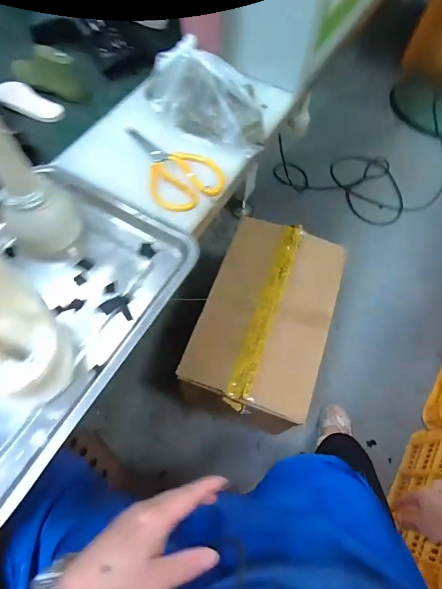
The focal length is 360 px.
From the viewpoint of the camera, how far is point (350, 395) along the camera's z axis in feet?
5.03

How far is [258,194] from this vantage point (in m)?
1.49

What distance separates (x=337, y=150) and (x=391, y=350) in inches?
36.12

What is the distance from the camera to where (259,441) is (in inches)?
43.14

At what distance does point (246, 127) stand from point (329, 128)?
1.27 meters

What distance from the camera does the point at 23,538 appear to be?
43.9cm

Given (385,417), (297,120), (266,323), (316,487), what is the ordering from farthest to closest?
(297,120) > (385,417) > (266,323) > (316,487)

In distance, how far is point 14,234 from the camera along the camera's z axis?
18.25 inches

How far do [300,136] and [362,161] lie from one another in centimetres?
30.8

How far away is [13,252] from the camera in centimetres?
47.7

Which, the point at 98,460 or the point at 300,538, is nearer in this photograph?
the point at 300,538

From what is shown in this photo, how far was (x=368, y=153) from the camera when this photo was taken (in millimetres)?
1631

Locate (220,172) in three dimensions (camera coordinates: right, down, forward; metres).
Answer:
(-0.001, -0.182, 0.534)

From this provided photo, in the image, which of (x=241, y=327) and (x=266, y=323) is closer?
(x=266, y=323)

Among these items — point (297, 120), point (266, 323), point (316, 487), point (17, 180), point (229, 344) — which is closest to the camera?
point (17, 180)

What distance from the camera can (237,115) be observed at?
535 millimetres

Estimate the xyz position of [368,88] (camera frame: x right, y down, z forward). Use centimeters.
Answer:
(64.6, -90.4, 156.5)

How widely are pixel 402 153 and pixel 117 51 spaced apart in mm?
1364

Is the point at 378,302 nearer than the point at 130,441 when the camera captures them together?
No

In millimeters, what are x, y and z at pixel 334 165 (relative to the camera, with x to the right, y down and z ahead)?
(519, -591, 1633)

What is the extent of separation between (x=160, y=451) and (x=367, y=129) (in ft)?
5.22

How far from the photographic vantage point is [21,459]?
14.37 inches

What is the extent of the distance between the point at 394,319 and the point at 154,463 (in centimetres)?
107.3
